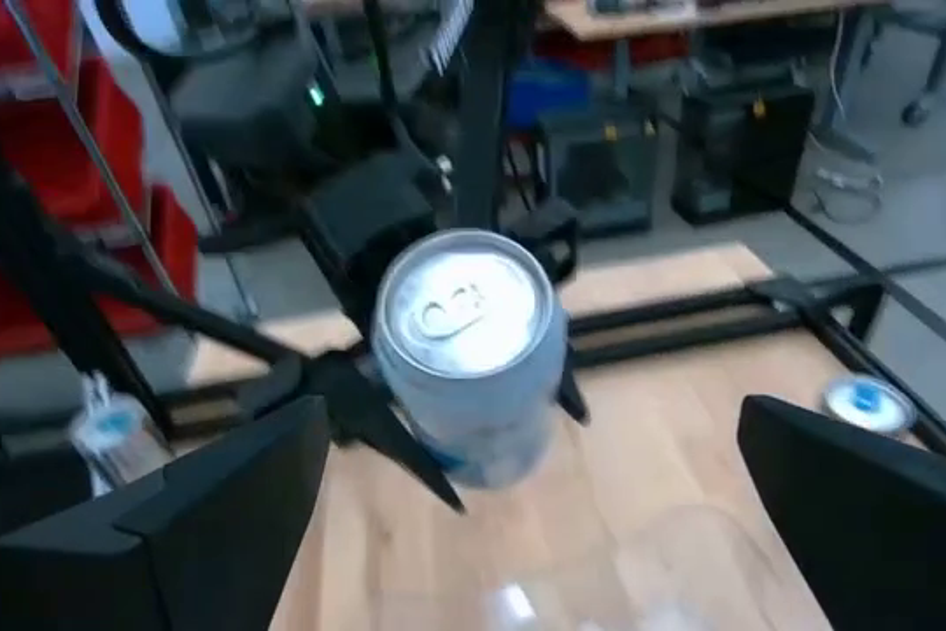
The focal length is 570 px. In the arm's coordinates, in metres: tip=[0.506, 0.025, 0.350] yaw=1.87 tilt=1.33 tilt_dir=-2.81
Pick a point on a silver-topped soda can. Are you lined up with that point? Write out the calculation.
Silver-topped soda can: pixel (472, 318)
Where the gripper would land, going straight down: below the image
Error right in the image: about -0.017 m
Error up in the image: about 0.070 m
Image right, in the arm's axes = (cos(yaw), sin(yaw)) = (cos(1.87), sin(1.87)) = (-0.295, 0.956)
Image up, in the arm's axes = (-sin(yaw), cos(yaw)) = (-0.956, -0.295)
Move = error right * image right + error up * image up = -0.017 * (-0.295, 0.956) + 0.070 * (-0.956, -0.295) = (-0.062, -0.037) m
Target = tip + move = (0.506, 0.025) + (-0.062, -0.037) = (0.444, -0.012) m
Length of the move = sqrt((-0.062)^2 + (-0.037)^2) = 0.072 m
Lined up (within 0.02 m)? 0.072 >= 0.02, so no
